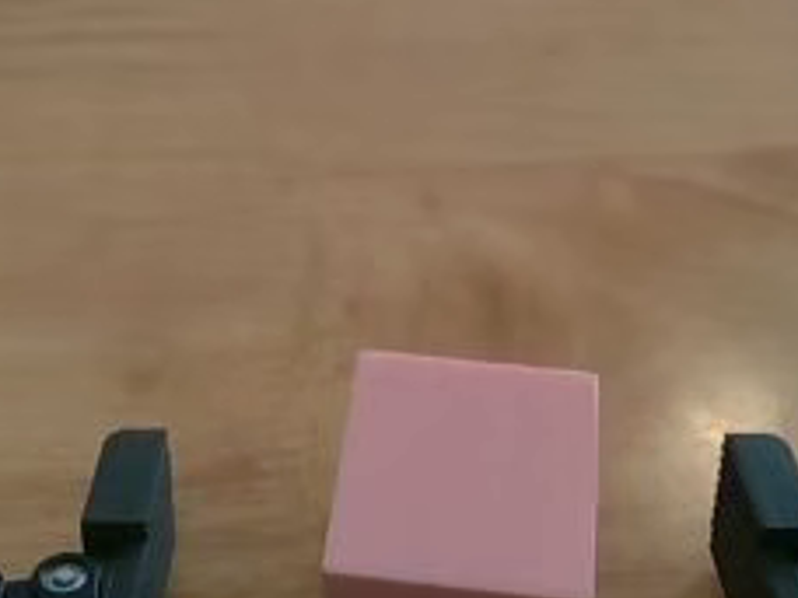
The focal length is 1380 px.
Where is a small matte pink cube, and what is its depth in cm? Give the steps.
Location: (456, 568)
Edge pixels: (331, 518), (592, 545)
Span in the image = sqrt((592 - 331)^2 + (545 - 518)^2) = 262 px
True span ≈ 2.9 cm
Depth = focal length * true span / span in the image = 1380 * 2.9 / 262 = 15.3 cm
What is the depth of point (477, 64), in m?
0.255
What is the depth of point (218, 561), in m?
0.184
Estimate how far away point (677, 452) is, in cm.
19.4
